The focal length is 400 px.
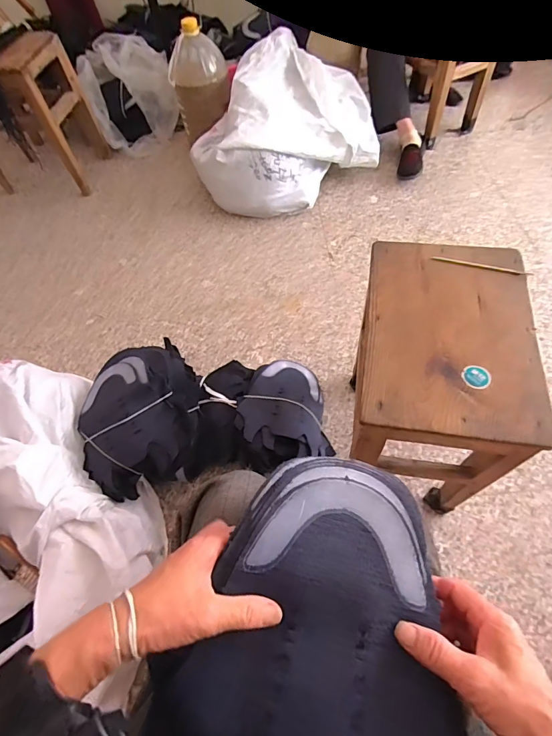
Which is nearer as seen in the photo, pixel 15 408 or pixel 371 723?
pixel 371 723

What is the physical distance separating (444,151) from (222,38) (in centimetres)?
119.1

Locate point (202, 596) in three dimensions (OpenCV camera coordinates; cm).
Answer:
(-5.6, 17.3, 30.1)

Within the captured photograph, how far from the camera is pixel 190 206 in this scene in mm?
1364

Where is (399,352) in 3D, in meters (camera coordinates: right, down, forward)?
(0.169, -0.021, 0.541)

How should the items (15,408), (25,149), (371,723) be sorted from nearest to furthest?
(371,723) < (15,408) < (25,149)

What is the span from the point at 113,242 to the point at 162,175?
1.195 feet

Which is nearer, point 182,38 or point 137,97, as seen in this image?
point 182,38

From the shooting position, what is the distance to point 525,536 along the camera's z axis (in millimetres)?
779

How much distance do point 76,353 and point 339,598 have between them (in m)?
0.999

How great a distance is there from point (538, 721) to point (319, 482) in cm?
19.9

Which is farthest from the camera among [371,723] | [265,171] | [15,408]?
[265,171]

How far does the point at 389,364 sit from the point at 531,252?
939mm

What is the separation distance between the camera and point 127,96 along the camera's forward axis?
4.775 ft

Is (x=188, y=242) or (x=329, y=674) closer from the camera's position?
(x=329, y=674)

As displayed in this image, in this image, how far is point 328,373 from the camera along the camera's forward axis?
1005mm

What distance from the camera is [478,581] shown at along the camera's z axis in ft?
2.469

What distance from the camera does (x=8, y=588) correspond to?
2.382 ft

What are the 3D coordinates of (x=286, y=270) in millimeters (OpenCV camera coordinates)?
(31, -296, 1200)

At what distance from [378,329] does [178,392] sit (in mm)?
417

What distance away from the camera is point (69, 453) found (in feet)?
2.461

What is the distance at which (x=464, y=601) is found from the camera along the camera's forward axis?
318 mm

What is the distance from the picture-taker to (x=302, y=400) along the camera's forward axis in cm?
86.7
